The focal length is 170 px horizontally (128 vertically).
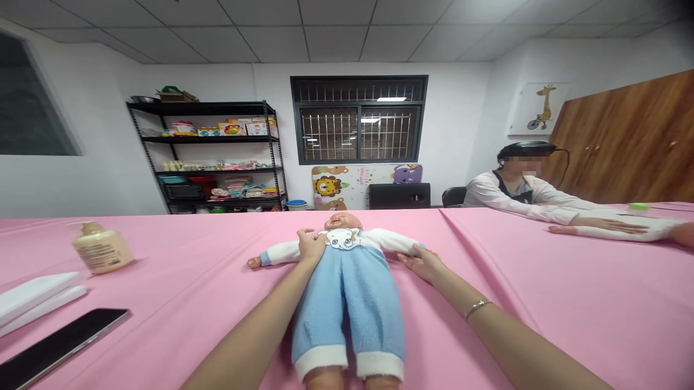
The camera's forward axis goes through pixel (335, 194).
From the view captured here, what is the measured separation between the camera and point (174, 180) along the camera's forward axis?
2377 millimetres

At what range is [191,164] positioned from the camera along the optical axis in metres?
2.317

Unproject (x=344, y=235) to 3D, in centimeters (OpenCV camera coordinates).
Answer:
(2.2, 13.9, 44.2)

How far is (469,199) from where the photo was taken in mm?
1267

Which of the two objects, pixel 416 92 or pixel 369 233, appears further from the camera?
pixel 416 92

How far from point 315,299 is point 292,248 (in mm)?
216

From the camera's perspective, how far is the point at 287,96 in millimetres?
2086

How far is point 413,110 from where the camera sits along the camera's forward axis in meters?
2.329

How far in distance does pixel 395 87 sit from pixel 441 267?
281.1 centimetres

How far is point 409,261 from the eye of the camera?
0.427m

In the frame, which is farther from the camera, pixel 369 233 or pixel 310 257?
pixel 369 233

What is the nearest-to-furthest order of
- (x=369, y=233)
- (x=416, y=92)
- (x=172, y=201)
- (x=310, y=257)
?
(x=310, y=257), (x=369, y=233), (x=416, y=92), (x=172, y=201)

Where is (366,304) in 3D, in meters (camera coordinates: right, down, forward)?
(0.047, 0.221, 0.261)

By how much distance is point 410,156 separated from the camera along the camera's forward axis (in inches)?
97.75

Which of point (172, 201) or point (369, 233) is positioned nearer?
point (369, 233)

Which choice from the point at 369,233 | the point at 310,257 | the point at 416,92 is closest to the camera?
the point at 310,257

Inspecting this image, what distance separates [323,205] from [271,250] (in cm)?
199.8

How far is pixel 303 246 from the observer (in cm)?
38.3

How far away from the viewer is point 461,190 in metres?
1.292

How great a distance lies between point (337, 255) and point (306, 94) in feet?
8.575

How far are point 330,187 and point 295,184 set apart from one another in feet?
1.690

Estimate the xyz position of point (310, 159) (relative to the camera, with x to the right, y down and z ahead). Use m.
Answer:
(-0.360, -0.668, 2.477)

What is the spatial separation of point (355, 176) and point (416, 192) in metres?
0.921
